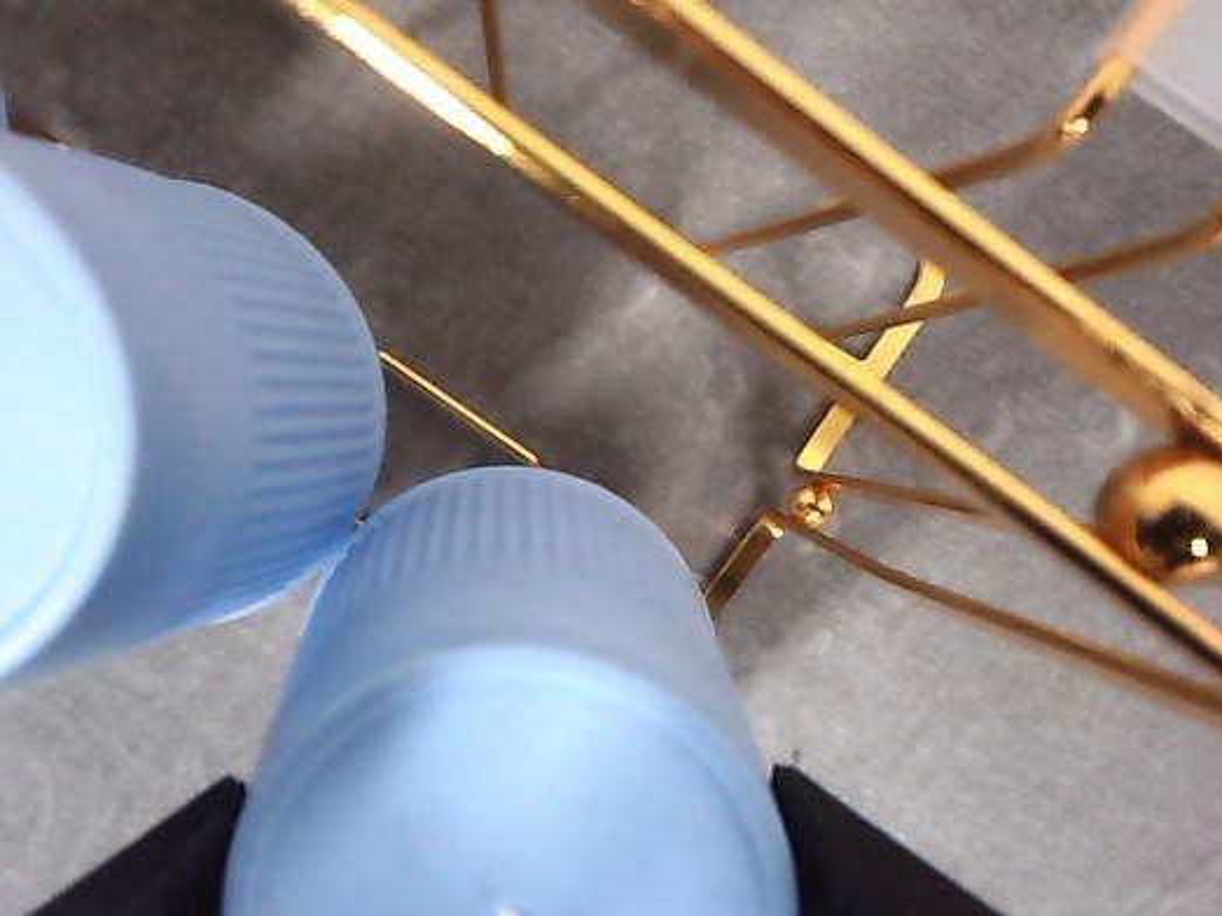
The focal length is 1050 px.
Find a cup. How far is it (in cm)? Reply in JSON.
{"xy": [61, 396], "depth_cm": 9.3}
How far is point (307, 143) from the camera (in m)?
0.228
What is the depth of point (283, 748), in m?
0.098
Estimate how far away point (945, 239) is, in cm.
18.9
